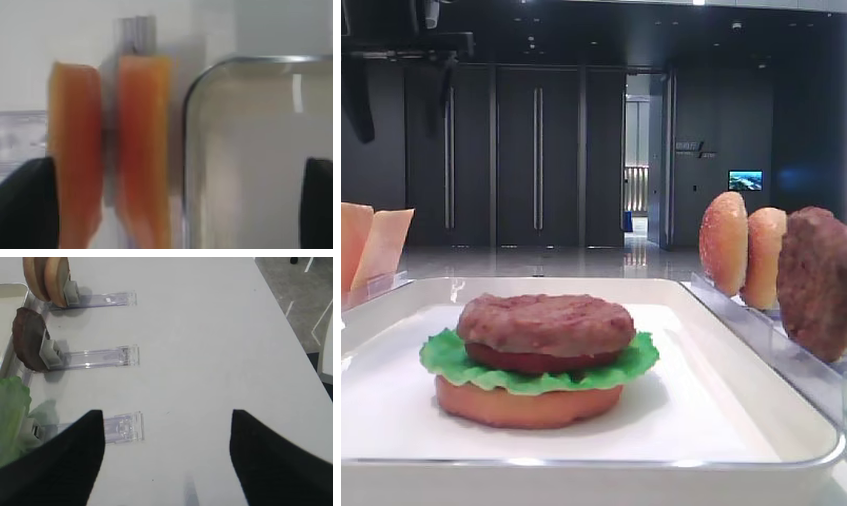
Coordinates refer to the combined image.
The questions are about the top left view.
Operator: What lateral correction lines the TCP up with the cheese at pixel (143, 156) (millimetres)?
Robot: left: 14
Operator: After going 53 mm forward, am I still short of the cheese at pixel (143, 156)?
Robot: yes
